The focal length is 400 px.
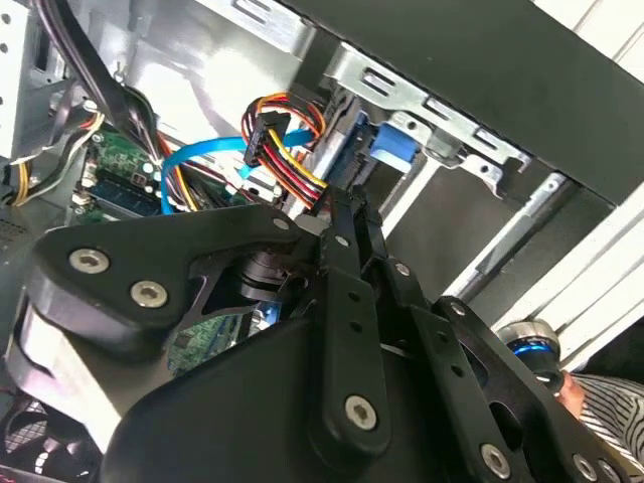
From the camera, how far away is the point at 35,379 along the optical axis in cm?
7.2

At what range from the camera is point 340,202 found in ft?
0.471

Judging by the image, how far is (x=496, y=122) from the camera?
135mm

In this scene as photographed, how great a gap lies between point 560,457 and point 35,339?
10.0 centimetres

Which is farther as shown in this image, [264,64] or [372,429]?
[264,64]

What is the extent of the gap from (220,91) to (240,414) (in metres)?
0.284

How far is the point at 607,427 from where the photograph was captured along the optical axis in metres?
0.696

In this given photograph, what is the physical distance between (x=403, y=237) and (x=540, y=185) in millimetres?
163

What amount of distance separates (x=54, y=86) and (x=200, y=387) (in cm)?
24.4

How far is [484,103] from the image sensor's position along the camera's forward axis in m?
0.132

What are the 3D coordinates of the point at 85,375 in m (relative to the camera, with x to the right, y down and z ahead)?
(-0.038, 0.022, 0.063)

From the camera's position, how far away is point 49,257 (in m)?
0.066

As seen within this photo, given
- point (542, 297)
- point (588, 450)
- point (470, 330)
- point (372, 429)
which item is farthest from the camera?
point (542, 297)

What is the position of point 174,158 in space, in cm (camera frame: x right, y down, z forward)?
(-6.9, -3.9, 19.0)

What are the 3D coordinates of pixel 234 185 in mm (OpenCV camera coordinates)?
(-57, -36, 266)

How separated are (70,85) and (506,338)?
1.391 ft

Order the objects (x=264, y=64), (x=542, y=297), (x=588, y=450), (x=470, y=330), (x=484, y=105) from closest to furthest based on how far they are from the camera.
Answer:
(x=588, y=450) < (x=470, y=330) < (x=484, y=105) < (x=264, y=64) < (x=542, y=297)

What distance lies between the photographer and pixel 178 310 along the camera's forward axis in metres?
0.070

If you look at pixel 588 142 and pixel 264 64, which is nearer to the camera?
pixel 588 142

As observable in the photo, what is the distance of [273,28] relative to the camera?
12.7 cm

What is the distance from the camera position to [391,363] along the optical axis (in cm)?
8.8

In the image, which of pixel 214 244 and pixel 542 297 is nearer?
pixel 214 244
